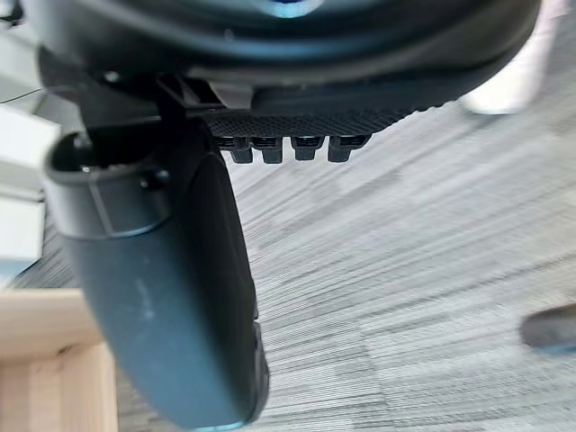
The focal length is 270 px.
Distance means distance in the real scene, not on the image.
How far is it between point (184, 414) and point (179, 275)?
0.042 m

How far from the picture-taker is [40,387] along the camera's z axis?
87.8 centimetres

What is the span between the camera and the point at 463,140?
22.35 inches

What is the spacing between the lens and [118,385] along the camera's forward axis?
1083mm

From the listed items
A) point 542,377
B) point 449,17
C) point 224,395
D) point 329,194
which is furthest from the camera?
point 329,194

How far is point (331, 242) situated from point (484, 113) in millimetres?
423

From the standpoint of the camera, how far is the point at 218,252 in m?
0.061

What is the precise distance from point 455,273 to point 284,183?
1.615ft

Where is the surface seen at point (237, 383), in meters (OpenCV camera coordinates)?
(-0.014, 0.043, 0.071)

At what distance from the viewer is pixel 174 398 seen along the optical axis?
0.217 feet

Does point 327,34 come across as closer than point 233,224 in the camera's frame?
Yes

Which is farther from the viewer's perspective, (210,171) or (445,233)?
(445,233)

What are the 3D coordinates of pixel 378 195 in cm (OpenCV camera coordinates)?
(20.3, -5.6, 64.6)

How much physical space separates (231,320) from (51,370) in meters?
1.278

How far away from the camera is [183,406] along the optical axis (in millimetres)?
68

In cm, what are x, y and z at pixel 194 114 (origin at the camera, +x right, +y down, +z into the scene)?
(-2.3, -2.5, 6.5)

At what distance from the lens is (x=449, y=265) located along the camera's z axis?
0.539 meters

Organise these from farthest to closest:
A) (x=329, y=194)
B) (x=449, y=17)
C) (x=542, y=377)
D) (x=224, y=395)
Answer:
1. (x=329, y=194)
2. (x=542, y=377)
3. (x=224, y=395)
4. (x=449, y=17)

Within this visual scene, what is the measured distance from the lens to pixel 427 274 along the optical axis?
1.832 ft

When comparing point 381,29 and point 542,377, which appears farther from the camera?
point 542,377

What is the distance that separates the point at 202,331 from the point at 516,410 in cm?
62.3

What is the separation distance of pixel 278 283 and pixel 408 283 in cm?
34.3

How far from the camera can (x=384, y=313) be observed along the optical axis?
1.939 ft
